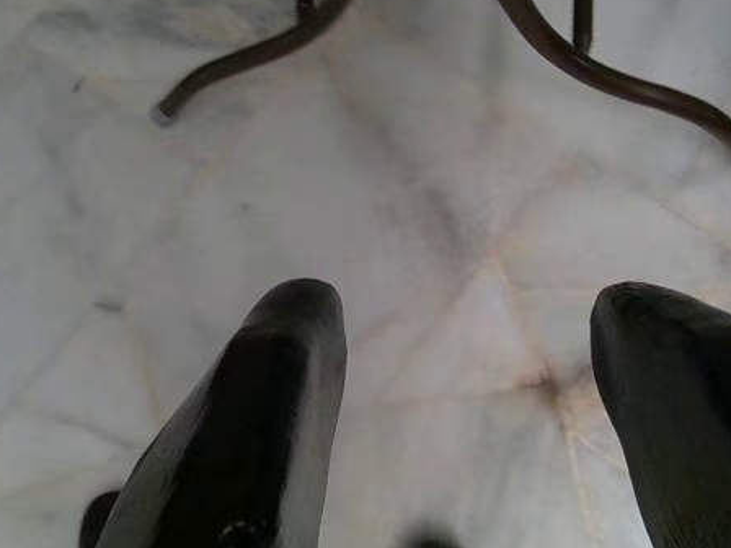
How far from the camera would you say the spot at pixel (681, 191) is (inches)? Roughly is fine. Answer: 26in
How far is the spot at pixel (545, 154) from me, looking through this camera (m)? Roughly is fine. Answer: 0.69m
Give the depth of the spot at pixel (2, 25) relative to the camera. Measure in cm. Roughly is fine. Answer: 84cm
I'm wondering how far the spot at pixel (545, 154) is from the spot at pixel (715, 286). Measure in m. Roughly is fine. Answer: 0.21m
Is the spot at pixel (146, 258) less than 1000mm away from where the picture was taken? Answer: Yes
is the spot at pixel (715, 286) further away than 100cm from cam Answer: No
